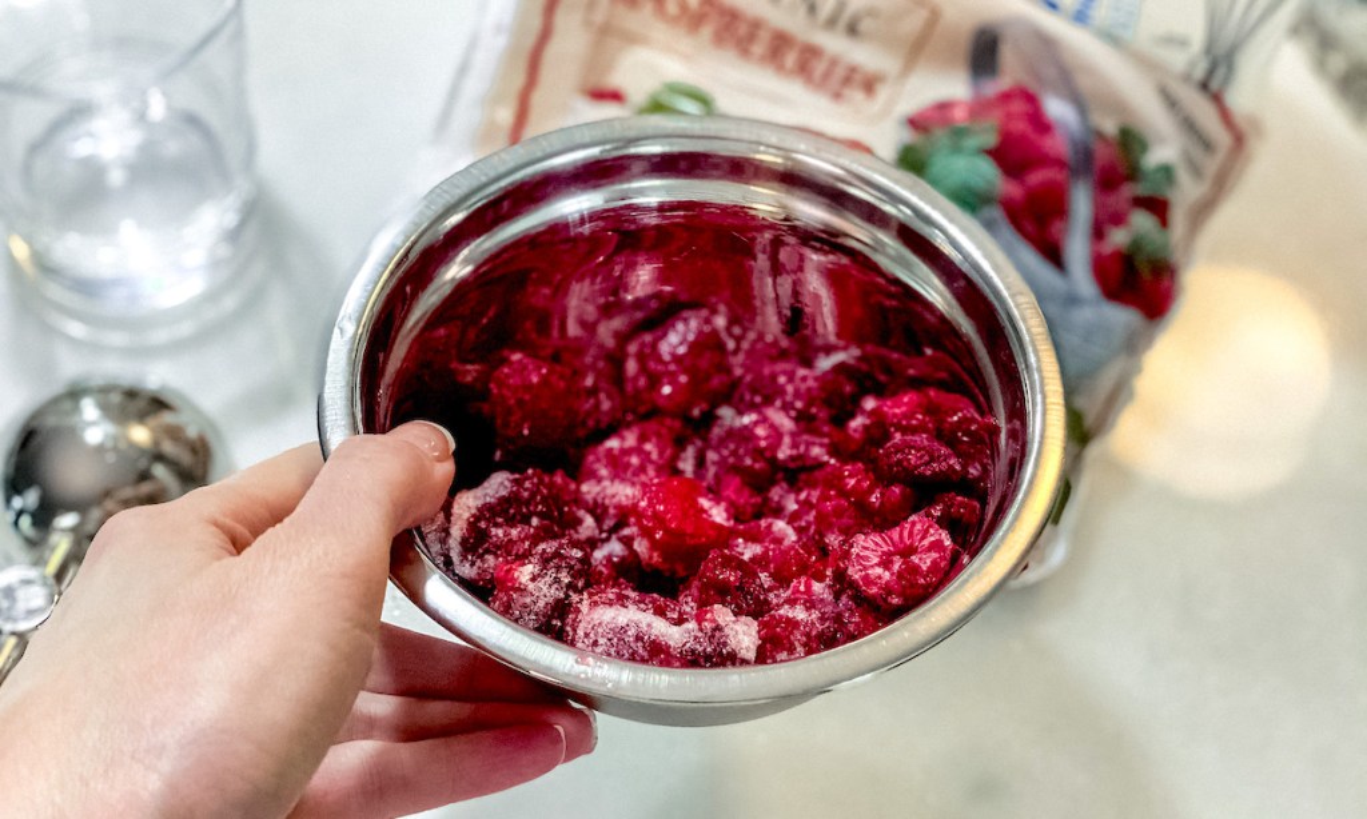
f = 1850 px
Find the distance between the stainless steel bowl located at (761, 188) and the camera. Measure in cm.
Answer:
Roughly 43.0 centimeters.
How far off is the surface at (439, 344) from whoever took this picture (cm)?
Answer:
Roughly 42.0 centimeters.
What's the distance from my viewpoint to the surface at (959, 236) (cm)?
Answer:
The camera is 41.1 centimeters from the surface at (959, 236).
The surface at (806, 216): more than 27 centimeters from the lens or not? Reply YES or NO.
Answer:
YES
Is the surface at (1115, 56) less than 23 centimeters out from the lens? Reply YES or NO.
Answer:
NO
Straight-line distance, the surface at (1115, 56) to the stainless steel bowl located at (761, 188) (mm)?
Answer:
approx 177 millimeters
